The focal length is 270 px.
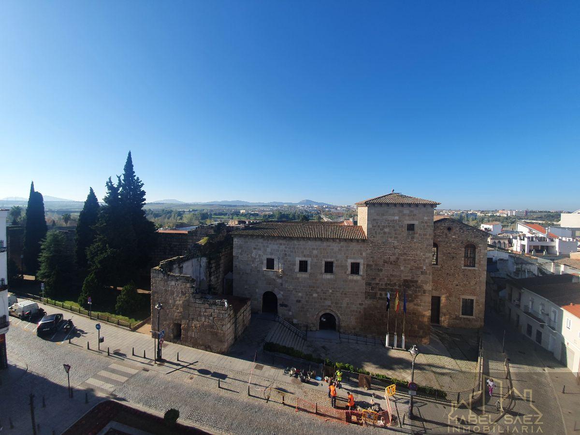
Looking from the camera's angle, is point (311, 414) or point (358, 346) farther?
point (358, 346)

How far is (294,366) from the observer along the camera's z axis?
16.4m

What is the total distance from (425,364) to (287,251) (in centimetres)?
1238

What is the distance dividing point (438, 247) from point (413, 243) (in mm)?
5802

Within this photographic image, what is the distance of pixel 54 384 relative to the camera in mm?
13875

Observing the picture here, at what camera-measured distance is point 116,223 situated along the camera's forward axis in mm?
25562

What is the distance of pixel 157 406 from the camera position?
12.5m

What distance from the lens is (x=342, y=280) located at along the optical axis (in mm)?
21594

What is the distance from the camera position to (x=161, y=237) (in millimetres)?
29172

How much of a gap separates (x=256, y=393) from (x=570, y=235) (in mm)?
73707

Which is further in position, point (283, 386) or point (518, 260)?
point (518, 260)

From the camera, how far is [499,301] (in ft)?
95.4

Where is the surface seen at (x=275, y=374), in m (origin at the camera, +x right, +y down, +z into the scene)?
(-0.80, 8.82, 15.38)

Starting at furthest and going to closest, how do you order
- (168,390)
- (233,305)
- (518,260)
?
(518,260) > (233,305) > (168,390)

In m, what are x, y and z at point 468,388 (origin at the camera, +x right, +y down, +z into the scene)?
(10.52, 10.12, 16.19)

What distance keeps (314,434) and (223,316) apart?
26.2 ft

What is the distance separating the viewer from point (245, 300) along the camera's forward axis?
20656 mm

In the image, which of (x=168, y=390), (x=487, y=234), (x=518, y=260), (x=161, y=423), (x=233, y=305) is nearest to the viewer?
(x=161, y=423)

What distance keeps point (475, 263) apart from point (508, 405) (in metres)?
11.8

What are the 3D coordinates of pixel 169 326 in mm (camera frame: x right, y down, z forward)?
(-7948, 7180, 18141)

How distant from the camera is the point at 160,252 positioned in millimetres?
29172

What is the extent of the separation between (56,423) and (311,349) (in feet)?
45.2

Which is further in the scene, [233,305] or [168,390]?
[233,305]
